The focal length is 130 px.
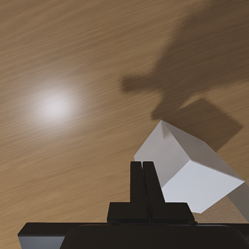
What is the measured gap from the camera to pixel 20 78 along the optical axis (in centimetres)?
11.9

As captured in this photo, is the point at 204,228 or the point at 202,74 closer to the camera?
the point at 204,228

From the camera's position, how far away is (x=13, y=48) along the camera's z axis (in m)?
0.108

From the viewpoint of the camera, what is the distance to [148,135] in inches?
6.63

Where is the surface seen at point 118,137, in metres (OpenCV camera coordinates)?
(-0.007, 0.017, 0.165)

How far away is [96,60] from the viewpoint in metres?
0.117

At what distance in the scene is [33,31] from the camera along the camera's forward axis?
10.3 centimetres

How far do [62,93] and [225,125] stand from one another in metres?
0.213

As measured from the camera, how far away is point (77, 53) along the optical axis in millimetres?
113

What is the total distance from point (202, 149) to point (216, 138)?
2.61 inches

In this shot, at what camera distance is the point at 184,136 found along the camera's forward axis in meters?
0.149

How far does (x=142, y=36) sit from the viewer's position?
4.36 inches

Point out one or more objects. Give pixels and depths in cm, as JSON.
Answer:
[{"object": "box", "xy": [187, 168], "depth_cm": 10.4}]

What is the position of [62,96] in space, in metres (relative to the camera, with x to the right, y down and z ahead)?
(-0.061, -0.028, 0.131)

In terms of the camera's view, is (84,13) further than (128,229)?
Yes

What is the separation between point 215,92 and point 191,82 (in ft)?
0.121

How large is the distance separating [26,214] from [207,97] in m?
0.336
